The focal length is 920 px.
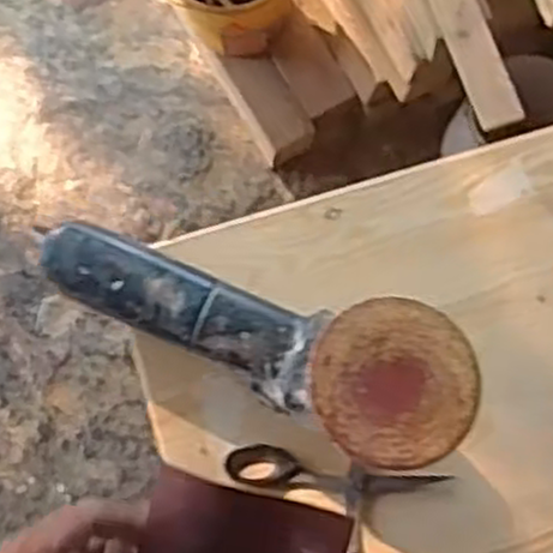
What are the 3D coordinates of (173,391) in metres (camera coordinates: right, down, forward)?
(-0.073, 0.080, 0.656)

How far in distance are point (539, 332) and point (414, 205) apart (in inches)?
5.00

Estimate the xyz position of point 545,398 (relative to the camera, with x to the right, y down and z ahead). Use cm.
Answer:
(18.8, 8.5, 66.5)

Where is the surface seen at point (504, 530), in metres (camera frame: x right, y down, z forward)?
(0.152, 0.169, 0.641)

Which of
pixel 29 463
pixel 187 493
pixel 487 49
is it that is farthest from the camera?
pixel 29 463

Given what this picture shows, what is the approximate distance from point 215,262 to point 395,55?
2.309ft

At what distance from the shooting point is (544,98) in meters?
1.284

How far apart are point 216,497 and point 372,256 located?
0.258 metres

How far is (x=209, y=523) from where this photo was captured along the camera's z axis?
471 millimetres

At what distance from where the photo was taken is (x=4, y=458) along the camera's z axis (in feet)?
4.497

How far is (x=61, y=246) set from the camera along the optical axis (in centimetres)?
60.9

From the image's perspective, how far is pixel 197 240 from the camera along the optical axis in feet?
2.183

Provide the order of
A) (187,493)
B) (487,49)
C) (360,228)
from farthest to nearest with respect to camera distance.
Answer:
(487,49) → (360,228) → (187,493)

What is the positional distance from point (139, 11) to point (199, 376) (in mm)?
1037

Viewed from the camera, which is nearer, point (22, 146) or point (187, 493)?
point (187, 493)

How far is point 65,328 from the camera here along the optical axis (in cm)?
140.2

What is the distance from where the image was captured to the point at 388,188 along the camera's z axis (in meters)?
0.693

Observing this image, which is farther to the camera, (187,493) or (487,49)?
(487,49)

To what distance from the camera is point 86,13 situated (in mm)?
1532

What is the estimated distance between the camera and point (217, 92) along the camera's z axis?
4.966 feet

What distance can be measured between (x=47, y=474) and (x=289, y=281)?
0.829 metres

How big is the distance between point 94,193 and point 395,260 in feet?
2.869

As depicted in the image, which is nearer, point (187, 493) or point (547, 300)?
point (187, 493)
